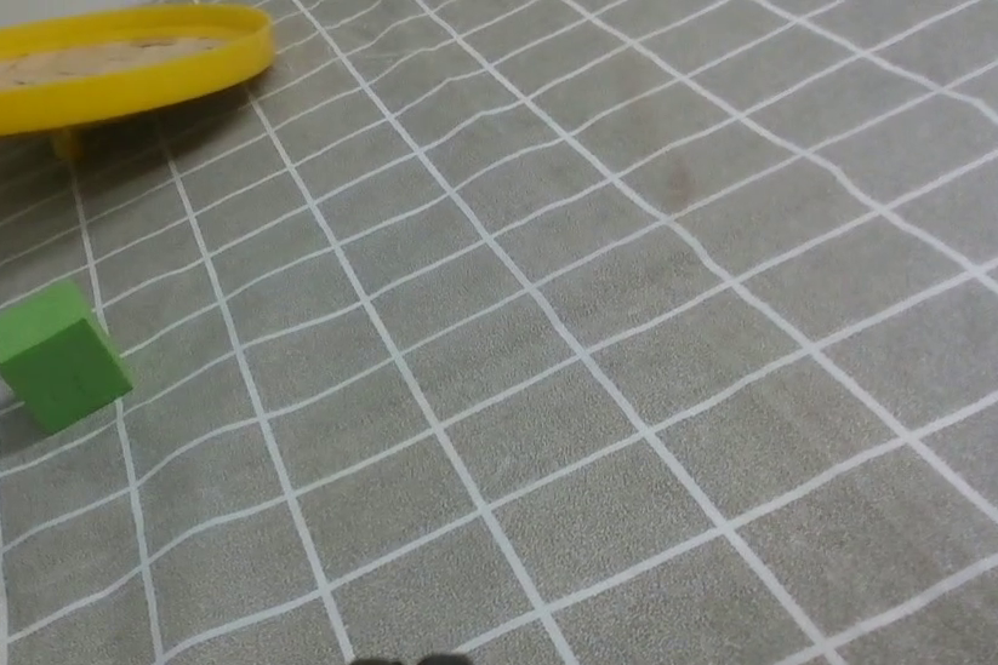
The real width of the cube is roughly 0.038 m.
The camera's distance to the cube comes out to 0.384 m.
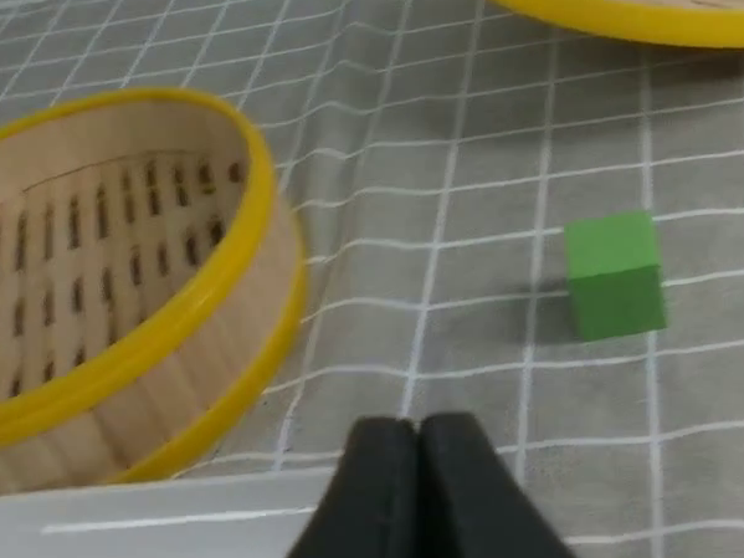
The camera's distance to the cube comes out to 0.447 m.
